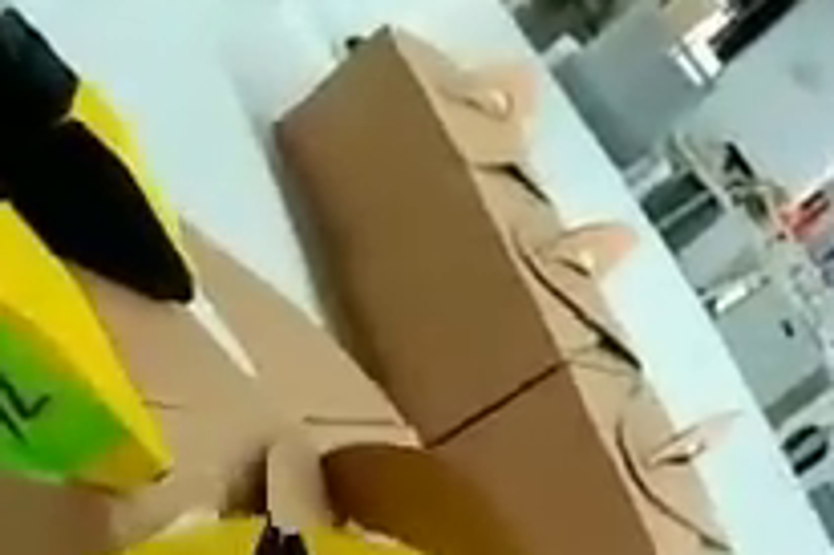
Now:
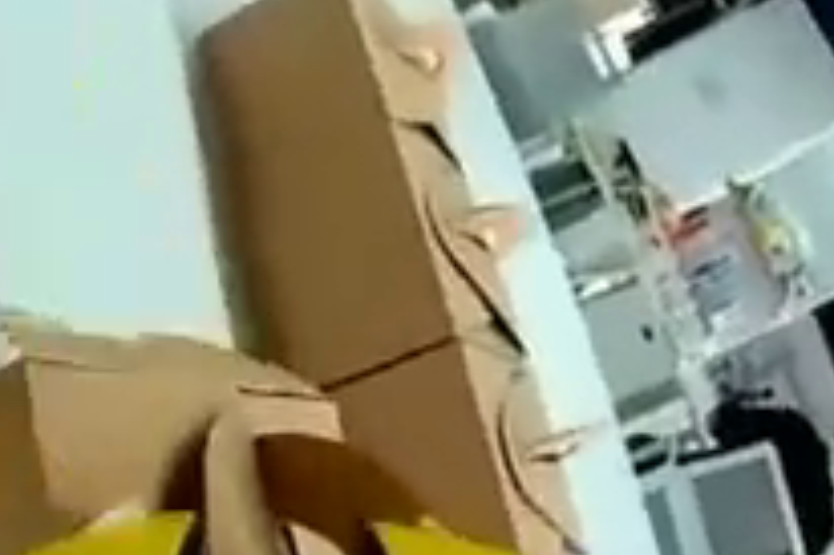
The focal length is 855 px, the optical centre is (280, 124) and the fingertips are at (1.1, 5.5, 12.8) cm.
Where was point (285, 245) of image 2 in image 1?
[392, 308]
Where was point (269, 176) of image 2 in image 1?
[364, 246]
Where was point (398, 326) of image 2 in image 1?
[510, 363]
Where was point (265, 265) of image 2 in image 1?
[377, 331]
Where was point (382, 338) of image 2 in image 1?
[497, 378]
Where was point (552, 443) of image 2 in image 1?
[677, 445]
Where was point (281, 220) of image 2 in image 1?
[384, 286]
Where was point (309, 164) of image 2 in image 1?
[399, 225]
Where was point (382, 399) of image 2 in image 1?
[500, 433]
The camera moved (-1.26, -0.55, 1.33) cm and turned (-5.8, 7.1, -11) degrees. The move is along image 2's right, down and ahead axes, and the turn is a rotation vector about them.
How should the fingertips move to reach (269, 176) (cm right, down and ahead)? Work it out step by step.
In image 1: (364, 246)
Lens distortion: small
Corrected for the turn = (364, 246) rotated by (5.8, -7.1, 11) degrees = (242, 162)
Parallax in x = 242 - 269 = -27 px
Pixels from centre = 242 - 280 = -38 px
Depth = (focal length * move right - pixels from centre * move ahead) / parallax = (855 * (-1.26) - (-38) * 1.33) / (-27) = (-1077.3 - (-50.54)) / (-27) = -1026.76 / (-27) = 38.0 cm
Right of the camera = (x - centre x) * depth / focal length = (269 - 280) * 38.0 / 855 = -0.5 cm
Down from the camera = (y - centre y) * depth / focal length = (176 - 124) * 38.0 / 855 = 2.3 cm
Offset = (right, down, depth) - fingertips = (-0.5, 2.3, 38.0) - (1.1, 5.5, 12.8) = (-1.6, -3.2, 25.2) cm
Between the fingers? no
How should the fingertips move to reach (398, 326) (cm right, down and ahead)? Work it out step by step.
In image 1: (510, 363)
Lens distortion: too large to triangulate
Estimated depth: about 31.6 cm
Right of the camera: about 4.5 cm
Down from the camera: about 7.6 cm
Offset = (right, down, depth) - fingertips = (4.5, 7.6, 31.6) - (1.1, 5.5, 12.8) = (3.4, 2.1, 18.8) cm
Between the fingers? no
